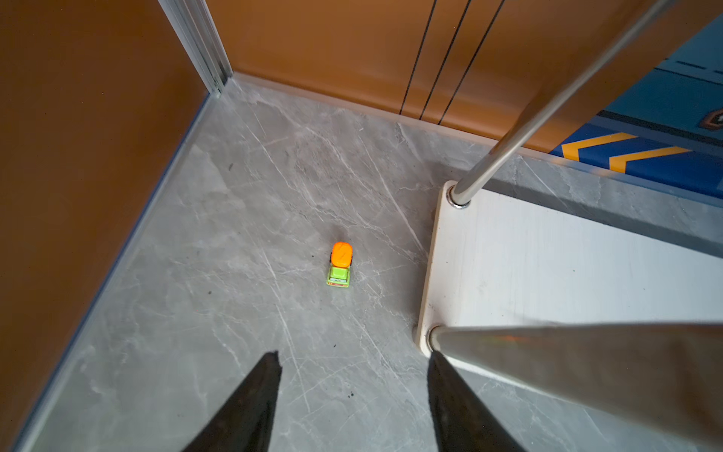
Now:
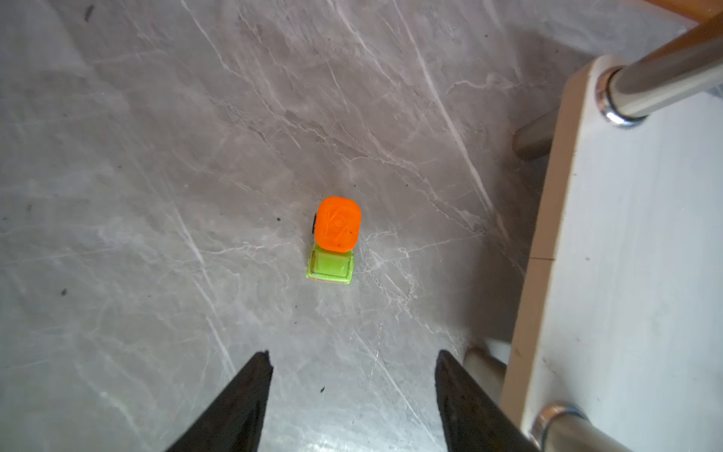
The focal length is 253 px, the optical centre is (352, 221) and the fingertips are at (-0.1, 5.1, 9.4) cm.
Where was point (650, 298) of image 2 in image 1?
[477, 279]
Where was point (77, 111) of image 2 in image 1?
[222, 208]
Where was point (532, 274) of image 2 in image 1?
[426, 271]
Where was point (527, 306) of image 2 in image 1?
[424, 285]
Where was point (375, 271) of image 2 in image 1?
[362, 282]
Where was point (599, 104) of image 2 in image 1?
[448, 200]
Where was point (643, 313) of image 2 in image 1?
[474, 285]
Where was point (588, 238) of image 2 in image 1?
[446, 253]
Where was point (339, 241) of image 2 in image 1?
[342, 261]
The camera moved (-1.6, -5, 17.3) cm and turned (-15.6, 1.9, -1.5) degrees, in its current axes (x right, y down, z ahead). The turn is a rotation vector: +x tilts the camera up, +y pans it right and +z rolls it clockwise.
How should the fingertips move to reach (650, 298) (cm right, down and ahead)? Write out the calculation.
Match in image 1: (477, 279)
Lens distortion: small
With the camera's turn undone = (477, 279) rotated by (15.6, -1.9, 1.5) degrees = (463, 212)
Shift in x = 463 - 650 = -187 px
Pixels from centre = 463 - 352 = 111 px
Depth = (focal length * move right - pixels from centre * move ahead) / shift = (253 * (-1.6) - 111 * 17.3) / (-187) = (-404.8 - 1920.3) / (-187) = -2325.1 / (-187) = 12.4 cm
Right of the camera ≈ 14.6 cm
Down from the camera ≈ 3.6 cm
From the fingertips = (right, down, depth) - fingertips = (14.6, 3.6, 12.4) - (-0.1, 5.1, 9.4) = (14.7, -1.5, 3.0) cm
Would the fingertips close on that exact spot? no
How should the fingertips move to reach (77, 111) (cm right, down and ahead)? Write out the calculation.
Match in image 1: (222, 208)
Lens distortion: small
With the camera's turn undone = (222, 208) rotated by (15.6, -1.9, 1.5) degrees = (205, 131)
Shift in x = 205 - 77 = 128 px
Pixels from centre = 205 - 352 = -147 px
Depth = (focal length * move right - pixels from centre * move ahead) / shift = (253 * (-1.6) - (-147) * 17.3) / 128 = (-404.8 - (-2543.1)) / 128 = 2138.3 / 128 = 16.7 cm
Right of the camera ≈ -18.2 cm
Down from the camera ≈ -6.8 cm
From the fingertips = (right, down, depth) - fingertips = (-18.2, -6.8, 16.7) - (-0.1, 5.1, 9.4) = (-18.1, -11.9, 7.3) cm
Would the fingertips close on that exact spot? no
